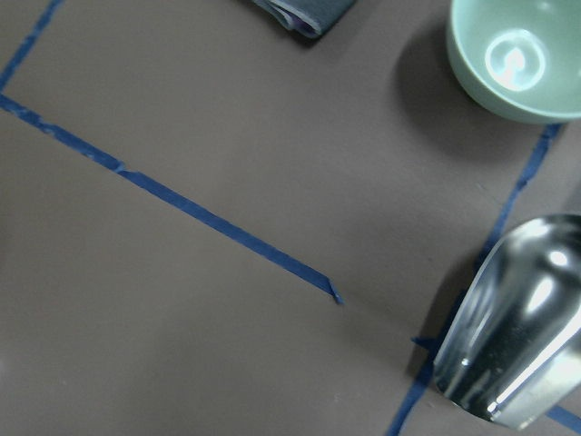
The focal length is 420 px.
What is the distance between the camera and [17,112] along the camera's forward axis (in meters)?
0.328

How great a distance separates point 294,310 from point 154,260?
10.8cm

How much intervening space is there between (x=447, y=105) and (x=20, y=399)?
37.7 cm

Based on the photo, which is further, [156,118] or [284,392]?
[156,118]

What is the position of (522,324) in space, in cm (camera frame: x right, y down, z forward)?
(14.6, 6.8, 26.5)

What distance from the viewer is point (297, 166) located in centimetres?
31.5

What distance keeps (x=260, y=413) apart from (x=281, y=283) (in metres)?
0.090

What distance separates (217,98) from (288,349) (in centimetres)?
19.5

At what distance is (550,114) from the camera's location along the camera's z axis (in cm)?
25.7

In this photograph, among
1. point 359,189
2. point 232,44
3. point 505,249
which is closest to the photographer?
point 505,249

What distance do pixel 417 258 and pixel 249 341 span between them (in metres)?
0.134

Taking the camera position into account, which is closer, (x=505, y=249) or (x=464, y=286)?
(x=505, y=249)

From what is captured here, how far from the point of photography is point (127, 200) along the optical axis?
315 millimetres

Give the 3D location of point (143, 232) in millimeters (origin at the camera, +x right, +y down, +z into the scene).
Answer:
(-109, 11, 311)

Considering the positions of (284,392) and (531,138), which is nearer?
(284,392)

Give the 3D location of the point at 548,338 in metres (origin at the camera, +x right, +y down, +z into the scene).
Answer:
(0.161, 0.076, 0.263)

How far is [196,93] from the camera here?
1.071 ft

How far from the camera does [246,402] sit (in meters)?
0.290

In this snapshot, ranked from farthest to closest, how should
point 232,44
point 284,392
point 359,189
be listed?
1. point 232,44
2. point 359,189
3. point 284,392

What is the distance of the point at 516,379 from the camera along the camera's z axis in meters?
0.264

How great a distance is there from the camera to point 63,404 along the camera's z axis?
0.294m

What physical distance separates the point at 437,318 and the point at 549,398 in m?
0.081

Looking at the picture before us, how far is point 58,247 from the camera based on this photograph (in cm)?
31.1
